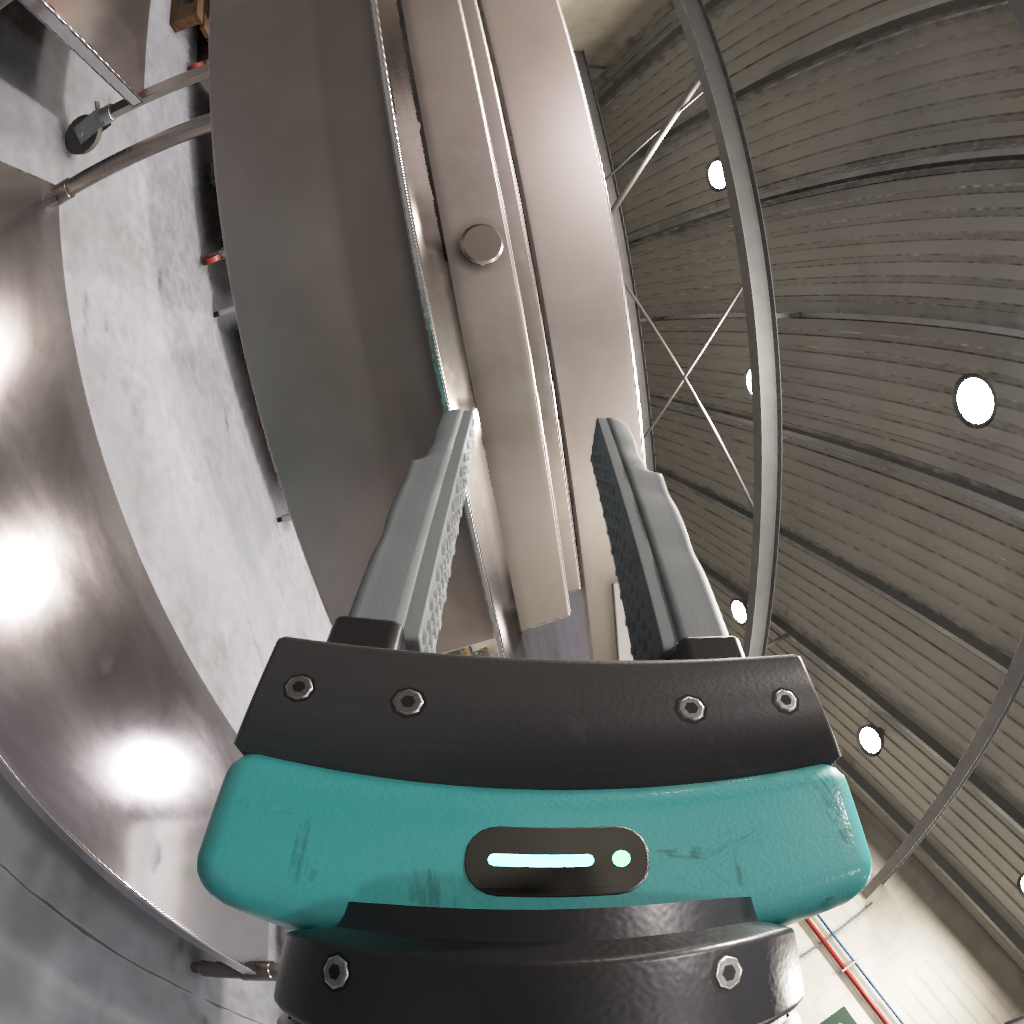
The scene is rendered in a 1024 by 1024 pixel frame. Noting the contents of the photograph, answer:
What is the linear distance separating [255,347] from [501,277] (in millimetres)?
128

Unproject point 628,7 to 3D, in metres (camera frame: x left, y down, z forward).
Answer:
(-1.648, -7.136, 3.903)

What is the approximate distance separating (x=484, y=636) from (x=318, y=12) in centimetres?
38.9

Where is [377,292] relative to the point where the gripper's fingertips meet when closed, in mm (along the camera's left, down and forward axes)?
(73, -80, 45)

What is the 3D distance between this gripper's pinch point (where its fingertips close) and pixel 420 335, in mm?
99

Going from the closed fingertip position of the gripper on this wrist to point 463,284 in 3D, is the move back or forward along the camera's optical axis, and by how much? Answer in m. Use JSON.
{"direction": "forward", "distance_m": 0.054}

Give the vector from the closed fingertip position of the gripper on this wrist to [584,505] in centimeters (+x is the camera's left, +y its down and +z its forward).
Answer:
(-4.0, 2.3, 14.9)

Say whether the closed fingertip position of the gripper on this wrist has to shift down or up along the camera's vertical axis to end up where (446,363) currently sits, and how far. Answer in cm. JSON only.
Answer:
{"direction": "up", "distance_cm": 3.8}

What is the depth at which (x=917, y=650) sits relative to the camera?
381.4 centimetres

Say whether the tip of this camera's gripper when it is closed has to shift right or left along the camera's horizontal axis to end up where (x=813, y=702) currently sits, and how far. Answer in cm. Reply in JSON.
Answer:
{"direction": "right", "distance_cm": 3.6}

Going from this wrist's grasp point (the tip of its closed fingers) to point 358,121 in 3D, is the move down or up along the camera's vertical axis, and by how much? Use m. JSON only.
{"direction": "up", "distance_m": 0.170}

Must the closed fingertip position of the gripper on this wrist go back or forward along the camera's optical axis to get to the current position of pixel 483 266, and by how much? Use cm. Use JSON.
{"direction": "forward", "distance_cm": 5.3}

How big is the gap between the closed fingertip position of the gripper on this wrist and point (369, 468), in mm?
108

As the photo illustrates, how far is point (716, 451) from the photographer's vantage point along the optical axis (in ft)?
23.093

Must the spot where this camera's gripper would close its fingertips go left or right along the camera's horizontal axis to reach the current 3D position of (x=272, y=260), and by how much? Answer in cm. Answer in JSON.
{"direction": "left", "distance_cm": 12.4}

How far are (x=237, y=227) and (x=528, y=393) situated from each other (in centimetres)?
17.7

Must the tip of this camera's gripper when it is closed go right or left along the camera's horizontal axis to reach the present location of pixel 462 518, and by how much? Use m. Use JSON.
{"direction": "left", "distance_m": 0.035}

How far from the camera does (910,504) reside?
12.172ft

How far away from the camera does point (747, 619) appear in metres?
5.646

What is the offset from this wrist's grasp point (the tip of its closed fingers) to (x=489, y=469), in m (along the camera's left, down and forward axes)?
(0.020, 0.004, 0.089)
